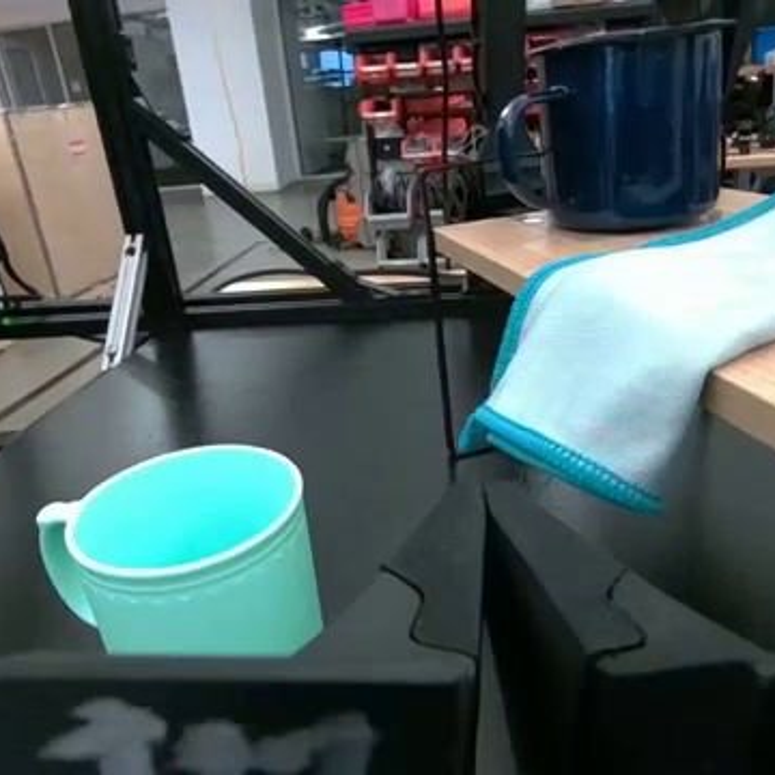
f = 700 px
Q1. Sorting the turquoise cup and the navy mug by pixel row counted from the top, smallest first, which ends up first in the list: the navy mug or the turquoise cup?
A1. the navy mug

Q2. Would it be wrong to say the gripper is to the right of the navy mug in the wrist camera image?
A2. yes

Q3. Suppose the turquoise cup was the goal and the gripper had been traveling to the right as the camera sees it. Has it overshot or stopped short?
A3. overshot

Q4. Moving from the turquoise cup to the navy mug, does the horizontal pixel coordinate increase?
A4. yes

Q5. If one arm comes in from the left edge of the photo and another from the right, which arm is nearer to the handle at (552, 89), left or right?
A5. right

